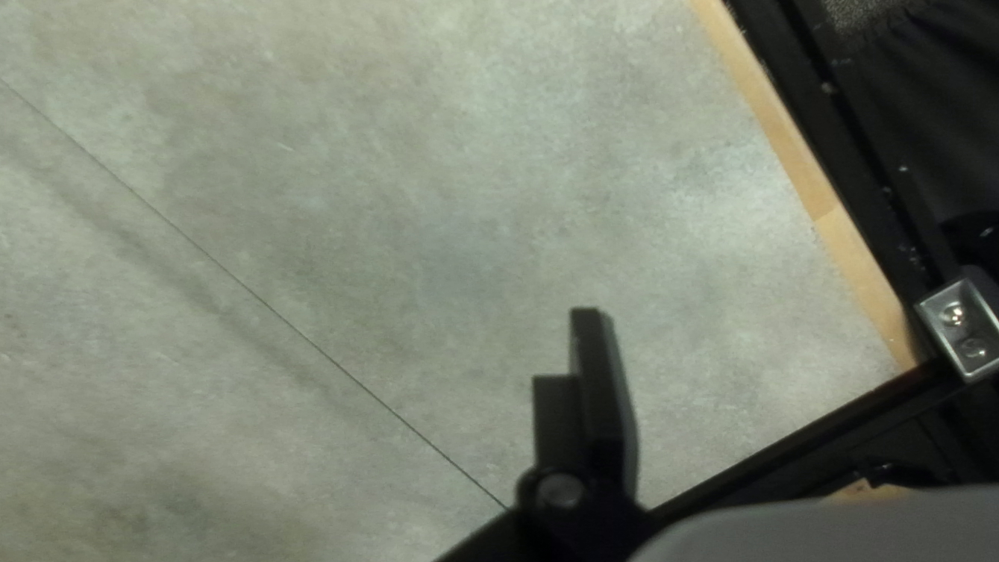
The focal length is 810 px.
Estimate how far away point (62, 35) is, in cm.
21.9
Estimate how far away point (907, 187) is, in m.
0.260
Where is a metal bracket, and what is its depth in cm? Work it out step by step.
Position in the image: (954, 309)
Opposite edges: (940, 289), (993, 371)
Size in pixels = sqrt((993 - 940)**2 + (371 - 289)**2) = 98 px
Actual size ~ 3.4 cm
Distance from the camera = focal length * actual size / size in pixels = 810 * 3.4 / 98 = 28.1 cm
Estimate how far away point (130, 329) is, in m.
0.274
